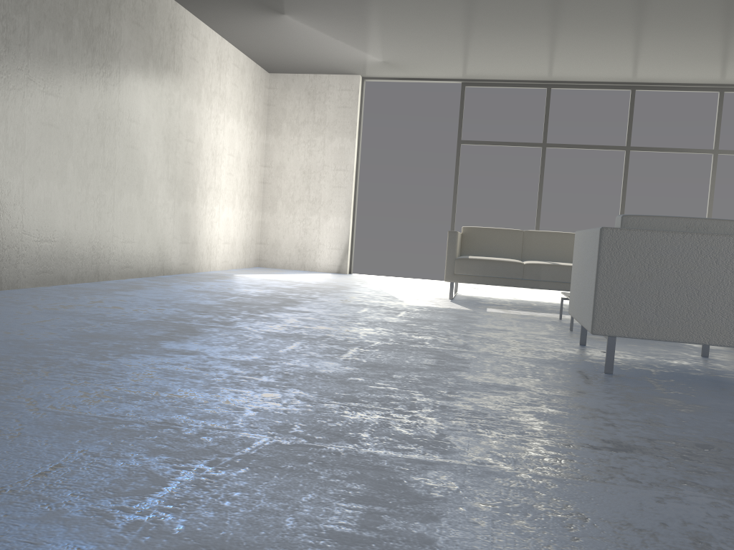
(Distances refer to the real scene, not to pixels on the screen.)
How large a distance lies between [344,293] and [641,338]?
10.1 feet

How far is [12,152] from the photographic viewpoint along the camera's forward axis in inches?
156

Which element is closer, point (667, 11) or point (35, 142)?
point (35, 142)

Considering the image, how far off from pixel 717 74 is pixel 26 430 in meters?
7.52

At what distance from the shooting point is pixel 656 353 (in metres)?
3.22

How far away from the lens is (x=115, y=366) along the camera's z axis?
6.98 feet

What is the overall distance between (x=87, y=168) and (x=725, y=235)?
4.17 meters

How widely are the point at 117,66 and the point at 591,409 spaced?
14.7 feet

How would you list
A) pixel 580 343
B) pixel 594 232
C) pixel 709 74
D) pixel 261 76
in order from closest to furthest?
pixel 594 232
pixel 580 343
pixel 709 74
pixel 261 76

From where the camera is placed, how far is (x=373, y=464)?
1.37 metres

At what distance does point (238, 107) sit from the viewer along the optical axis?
7297 mm

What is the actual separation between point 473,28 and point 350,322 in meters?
3.65

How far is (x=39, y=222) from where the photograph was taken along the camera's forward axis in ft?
14.0

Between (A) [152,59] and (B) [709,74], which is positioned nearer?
(A) [152,59]

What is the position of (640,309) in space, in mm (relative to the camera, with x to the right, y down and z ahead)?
(1090, 136, 2534)

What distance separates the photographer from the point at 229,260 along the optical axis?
7.40 metres

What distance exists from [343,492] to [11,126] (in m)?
3.73

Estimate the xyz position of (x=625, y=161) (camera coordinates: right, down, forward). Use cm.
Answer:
(306, -135, 753)

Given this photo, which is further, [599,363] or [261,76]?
[261,76]

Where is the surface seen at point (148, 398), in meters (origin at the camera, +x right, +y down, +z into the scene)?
(-0.61, 0.34, 1.77)

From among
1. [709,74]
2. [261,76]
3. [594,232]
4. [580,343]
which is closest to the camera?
[594,232]

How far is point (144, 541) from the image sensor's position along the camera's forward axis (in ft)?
3.19

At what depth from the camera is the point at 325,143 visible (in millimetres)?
8055
